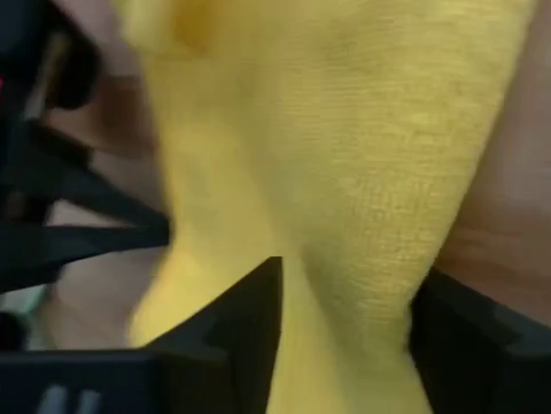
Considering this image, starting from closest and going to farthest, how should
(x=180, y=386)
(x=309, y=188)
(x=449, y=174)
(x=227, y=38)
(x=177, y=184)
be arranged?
(x=180, y=386), (x=449, y=174), (x=309, y=188), (x=227, y=38), (x=177, y=184)

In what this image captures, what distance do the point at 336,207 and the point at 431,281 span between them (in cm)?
3.2

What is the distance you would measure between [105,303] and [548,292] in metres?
0.262

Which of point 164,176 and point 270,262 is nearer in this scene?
point 270,262

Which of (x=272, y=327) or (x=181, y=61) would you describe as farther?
(x=181, y=61)

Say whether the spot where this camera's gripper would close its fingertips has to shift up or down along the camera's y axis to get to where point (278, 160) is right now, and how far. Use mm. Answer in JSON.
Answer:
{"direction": "up", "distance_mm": 34}

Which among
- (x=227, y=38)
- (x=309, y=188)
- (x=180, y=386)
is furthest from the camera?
(x=227, y=38)

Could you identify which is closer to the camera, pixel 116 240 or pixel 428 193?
pixel 428 193

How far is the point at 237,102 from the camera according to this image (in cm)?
14.3

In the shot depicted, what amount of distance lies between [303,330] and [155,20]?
0.426 ft

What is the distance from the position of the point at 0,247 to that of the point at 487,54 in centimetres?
19.5

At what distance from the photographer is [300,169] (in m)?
0.117

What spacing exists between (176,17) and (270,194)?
0.078 metres

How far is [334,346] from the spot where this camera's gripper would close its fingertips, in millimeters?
27

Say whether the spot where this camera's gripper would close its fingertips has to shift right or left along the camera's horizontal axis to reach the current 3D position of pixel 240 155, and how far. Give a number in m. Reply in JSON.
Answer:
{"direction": "left", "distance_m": 0.034}

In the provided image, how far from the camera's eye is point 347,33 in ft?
0.323

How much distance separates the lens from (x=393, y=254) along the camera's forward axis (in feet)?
0.294

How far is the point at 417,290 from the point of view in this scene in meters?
0.086

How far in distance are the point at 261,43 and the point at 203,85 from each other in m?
0.038

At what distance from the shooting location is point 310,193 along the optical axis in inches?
4.46

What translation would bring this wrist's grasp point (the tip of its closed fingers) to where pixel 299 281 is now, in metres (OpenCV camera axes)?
(-0.012, 0.007, 0.020)

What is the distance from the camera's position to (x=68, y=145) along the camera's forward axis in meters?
0.184

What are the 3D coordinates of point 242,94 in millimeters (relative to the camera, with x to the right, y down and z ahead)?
(-12, -42, 139)

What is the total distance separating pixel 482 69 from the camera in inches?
3.16

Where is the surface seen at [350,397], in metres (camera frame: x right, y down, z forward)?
(0.025, 0.063, 0.120)

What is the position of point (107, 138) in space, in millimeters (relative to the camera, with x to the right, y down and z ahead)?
(-98, -40, 226)

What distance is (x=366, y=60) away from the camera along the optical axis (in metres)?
0.094
